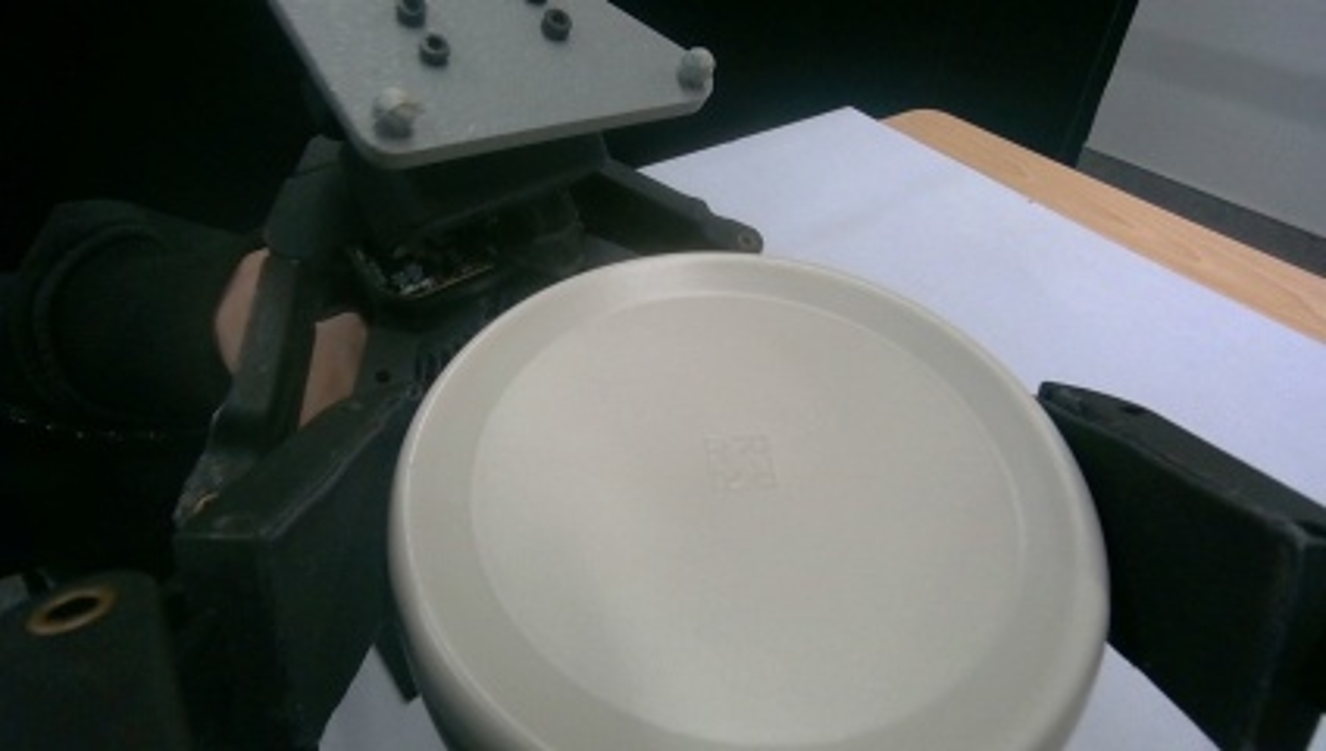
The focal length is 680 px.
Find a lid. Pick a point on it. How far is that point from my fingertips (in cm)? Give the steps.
Where the fingertips would meet: at (715, 414), depth: about 11.2 cm
Lid: at (749, 536), depth: about 7.3 cm
Forward = object depth - fingertip depth = 7.3 - 11.2 = -3.9 cm
Right of the fingertips: about 0.1 cm
Down from the fingertips: about 1.1 cm
Total distance = sqrt(forward^2 + right^2 + down^2) = sqrt((-3.9)^2 + 0.1^2 + 1.1^2) = 4.1 cm
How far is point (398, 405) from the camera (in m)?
0.084
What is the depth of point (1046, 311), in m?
0.389
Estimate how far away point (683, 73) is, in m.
0.119
